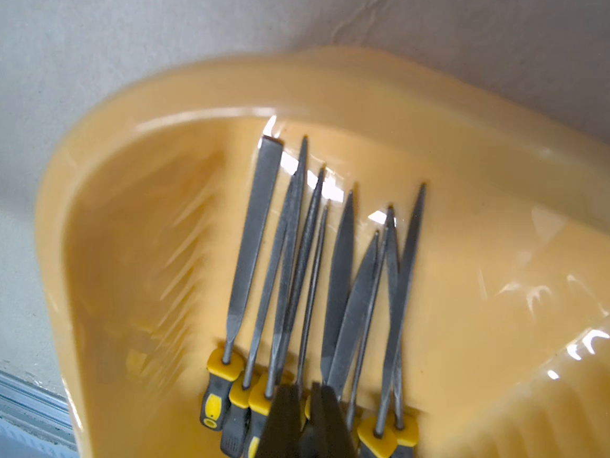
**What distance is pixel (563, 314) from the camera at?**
roughly 12.4 centimetres

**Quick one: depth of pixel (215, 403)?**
roughly 19.1 centimetres

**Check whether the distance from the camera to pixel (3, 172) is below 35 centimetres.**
yes

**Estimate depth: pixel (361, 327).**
roughly 14.6 centimetres

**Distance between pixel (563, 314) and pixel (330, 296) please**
roughly 8.1 centimetres

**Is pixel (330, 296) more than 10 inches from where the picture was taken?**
no

